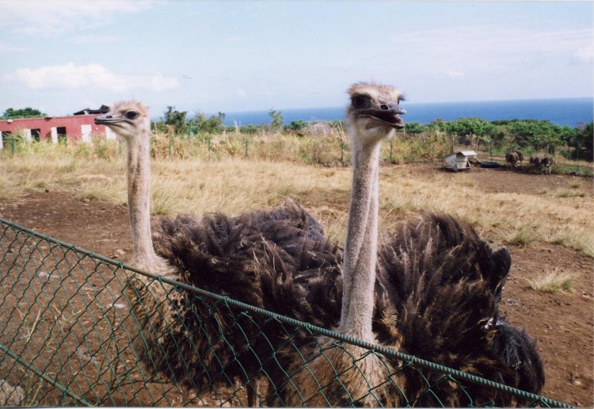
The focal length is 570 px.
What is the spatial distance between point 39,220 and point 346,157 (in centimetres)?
872

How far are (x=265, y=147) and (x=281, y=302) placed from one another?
9900 mm

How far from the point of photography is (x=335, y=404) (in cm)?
184

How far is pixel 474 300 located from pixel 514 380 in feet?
1.08

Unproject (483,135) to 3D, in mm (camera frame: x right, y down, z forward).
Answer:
(6782, -2520, 20781)

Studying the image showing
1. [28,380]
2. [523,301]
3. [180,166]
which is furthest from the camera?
[180,166]

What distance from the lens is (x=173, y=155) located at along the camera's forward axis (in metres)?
9.65

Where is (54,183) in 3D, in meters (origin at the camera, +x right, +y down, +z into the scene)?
(-2.86, -0.25, 6.73)

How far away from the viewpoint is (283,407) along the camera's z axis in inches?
82.2

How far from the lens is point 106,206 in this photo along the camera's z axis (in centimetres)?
582

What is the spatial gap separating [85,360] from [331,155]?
35.2 feet

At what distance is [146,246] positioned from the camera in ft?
8.45

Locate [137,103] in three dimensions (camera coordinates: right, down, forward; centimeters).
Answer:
(-84, -53, 302)

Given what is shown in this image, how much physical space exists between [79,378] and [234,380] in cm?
81

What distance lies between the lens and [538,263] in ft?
16.1

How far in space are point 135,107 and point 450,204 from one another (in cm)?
463

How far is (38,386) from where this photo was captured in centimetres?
248

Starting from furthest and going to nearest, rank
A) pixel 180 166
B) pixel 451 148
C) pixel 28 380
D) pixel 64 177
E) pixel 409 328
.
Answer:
pixel 451 148 → pixel 180 166 → pixel 64 177 → pixel 28 380 → pixel 409 328

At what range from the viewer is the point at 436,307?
7.13 ft

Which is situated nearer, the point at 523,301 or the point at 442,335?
the point at 442,335

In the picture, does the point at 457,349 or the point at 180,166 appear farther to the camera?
the point at 180,166

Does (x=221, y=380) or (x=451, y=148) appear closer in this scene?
(x=221, y=380)

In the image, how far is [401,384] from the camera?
6.21ft
